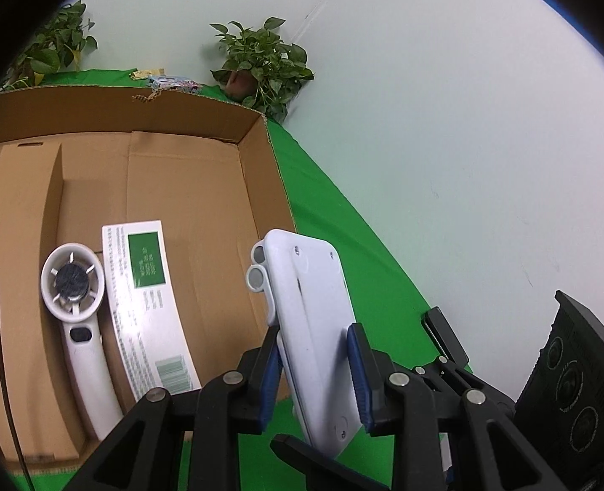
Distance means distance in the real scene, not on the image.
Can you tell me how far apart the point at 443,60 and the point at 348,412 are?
0.801m

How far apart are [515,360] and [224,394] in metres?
0.683

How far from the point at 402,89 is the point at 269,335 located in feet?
2.529

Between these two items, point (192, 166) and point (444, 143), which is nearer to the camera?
point (192, 166)

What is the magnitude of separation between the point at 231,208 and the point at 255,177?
5.7 cm

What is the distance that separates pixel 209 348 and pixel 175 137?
11.02 inches

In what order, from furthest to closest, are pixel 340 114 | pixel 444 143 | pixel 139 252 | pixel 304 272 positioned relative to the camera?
pixel 340 114
pixel 444 143
pixel 139 252
pixel 304 272

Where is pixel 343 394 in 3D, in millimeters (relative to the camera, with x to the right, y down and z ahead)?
(18, 68, 104)

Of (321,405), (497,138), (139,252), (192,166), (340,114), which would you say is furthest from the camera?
(340,114)

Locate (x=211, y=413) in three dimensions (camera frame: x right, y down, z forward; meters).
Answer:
(-0.025, 0.045, 0.056)

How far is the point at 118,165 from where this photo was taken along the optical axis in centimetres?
24.9

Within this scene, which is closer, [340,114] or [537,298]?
[537,298]

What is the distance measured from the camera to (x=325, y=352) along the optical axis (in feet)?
0.341

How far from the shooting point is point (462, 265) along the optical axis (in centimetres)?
53.7

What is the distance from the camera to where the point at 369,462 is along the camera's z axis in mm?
242

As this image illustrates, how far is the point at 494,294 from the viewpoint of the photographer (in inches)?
18.73

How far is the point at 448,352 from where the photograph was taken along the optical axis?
47.0 cm

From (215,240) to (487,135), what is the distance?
62.1 cm

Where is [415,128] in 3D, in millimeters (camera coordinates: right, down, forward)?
(299, -320, 601)

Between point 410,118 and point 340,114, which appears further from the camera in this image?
point 340,114

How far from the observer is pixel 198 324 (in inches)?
9.73

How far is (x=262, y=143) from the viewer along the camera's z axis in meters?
0.346

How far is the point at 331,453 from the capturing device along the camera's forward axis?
84mm
